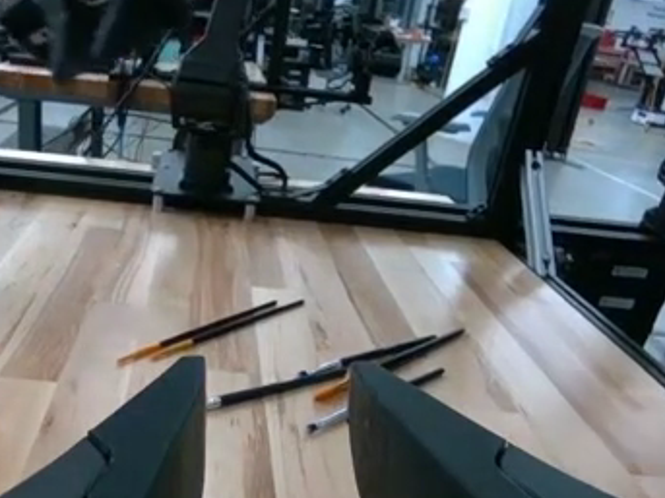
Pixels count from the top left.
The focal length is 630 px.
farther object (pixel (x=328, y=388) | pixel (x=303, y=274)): pixel (x=303, y=274)
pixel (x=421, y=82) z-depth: 460.2 centimetres
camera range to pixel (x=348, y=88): 214.4 centimetres
